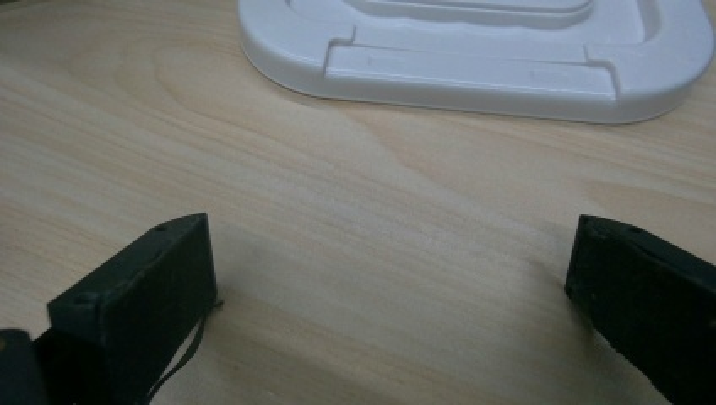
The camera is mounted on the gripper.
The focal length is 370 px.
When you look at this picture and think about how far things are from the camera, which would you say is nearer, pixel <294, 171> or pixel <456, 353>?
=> Pixel <456, 353>.
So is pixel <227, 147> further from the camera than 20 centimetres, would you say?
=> Nope.
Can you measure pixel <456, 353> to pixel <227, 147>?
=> 9.0 centimetres.
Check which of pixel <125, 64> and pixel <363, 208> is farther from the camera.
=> Pixel <125, 64>.
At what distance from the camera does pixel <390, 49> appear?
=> 12.3 centimetres.
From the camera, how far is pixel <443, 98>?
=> 12.1 centimetres.
